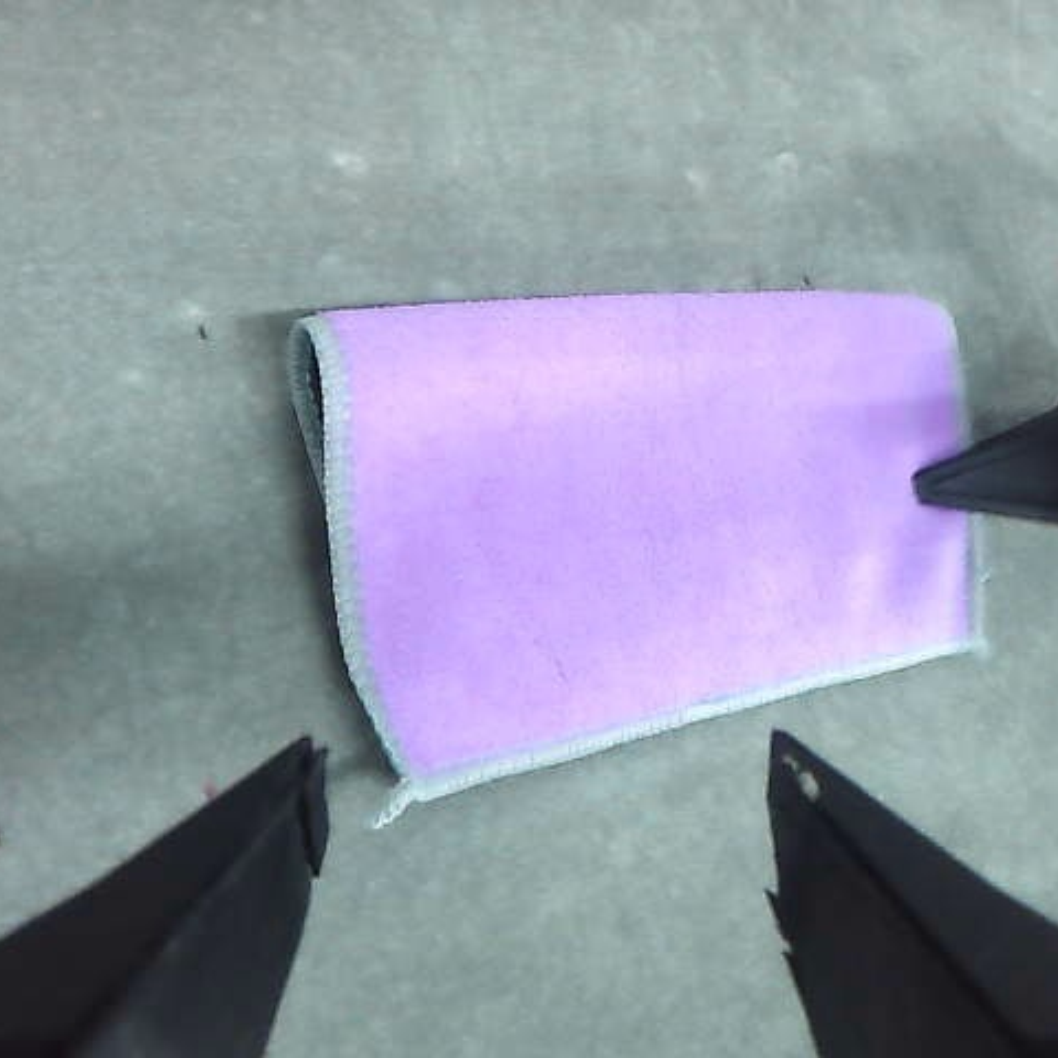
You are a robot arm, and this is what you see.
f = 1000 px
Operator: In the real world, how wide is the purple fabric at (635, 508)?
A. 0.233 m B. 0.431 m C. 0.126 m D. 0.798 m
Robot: C. 0.126 m
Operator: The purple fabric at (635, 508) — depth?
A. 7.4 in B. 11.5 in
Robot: B. 11.5 in
